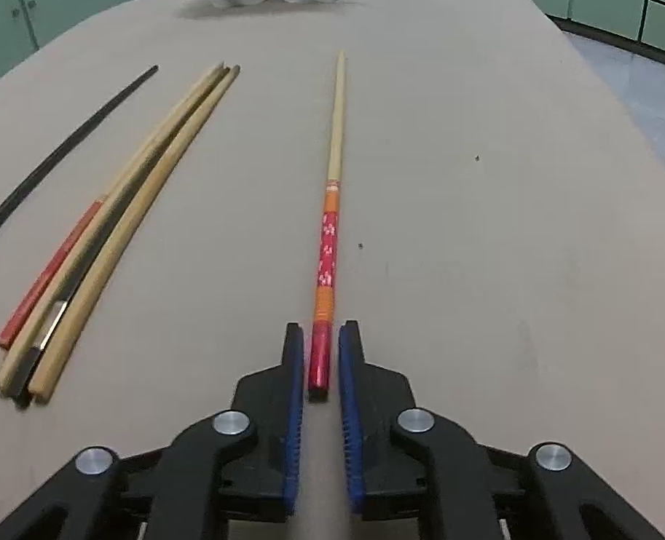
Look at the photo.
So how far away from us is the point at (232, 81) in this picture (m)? 0.264 m.
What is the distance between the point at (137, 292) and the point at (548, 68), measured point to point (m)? 0.285 m.
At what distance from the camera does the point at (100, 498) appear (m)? 0.058 m.
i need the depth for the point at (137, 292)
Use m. 0.151 m.
